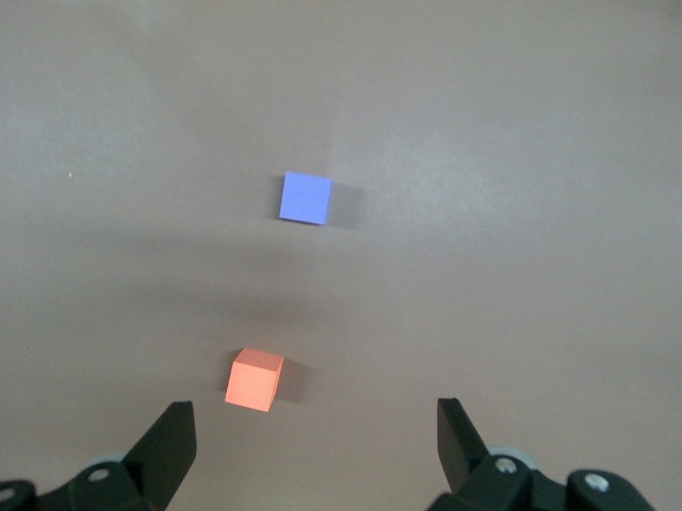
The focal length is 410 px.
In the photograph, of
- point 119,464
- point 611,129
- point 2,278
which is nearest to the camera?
point 119,464

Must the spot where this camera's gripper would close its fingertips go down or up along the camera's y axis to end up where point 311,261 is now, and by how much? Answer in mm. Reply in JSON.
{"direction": "up", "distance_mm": 54}

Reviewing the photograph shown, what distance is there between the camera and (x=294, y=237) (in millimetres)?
601

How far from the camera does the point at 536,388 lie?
0.620m

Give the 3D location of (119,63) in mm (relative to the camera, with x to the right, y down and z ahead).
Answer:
(-316, -274, 576)

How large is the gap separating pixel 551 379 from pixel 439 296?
0.214 metres

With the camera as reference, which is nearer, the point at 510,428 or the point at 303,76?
the point at 303,76

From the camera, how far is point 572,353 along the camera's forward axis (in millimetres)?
612

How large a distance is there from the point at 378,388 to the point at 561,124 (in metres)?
0.464

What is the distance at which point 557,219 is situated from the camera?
0.590 meters

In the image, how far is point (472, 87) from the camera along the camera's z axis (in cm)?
57.1

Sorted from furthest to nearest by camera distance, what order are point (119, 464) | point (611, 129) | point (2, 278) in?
point (2, 278) → point (611, 129) → point (119, 464)

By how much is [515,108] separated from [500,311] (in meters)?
0.291

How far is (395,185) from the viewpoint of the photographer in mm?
589

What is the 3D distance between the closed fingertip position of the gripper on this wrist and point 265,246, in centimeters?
45.8

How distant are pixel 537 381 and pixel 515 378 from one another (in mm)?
34

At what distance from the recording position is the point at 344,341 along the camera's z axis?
61.8 centimetres

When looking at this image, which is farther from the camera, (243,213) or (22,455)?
(22,455)

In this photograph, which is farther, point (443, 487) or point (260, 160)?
point (443, 487)

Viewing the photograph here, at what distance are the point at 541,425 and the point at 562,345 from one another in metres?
0.129

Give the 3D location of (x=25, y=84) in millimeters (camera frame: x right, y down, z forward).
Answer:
(-453, -246, 581)

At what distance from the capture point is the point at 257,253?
605 millimetres

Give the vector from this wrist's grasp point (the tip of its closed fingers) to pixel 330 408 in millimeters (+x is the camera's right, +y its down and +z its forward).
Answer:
(-9, 172, 467)

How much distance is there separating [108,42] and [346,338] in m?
0.542

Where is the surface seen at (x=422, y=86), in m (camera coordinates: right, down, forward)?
(0.110, -0.238, 0.572)

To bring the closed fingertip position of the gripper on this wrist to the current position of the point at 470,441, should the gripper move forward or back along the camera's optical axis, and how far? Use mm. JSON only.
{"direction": "back", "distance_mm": 47}

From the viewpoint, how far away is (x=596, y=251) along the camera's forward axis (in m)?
0.594
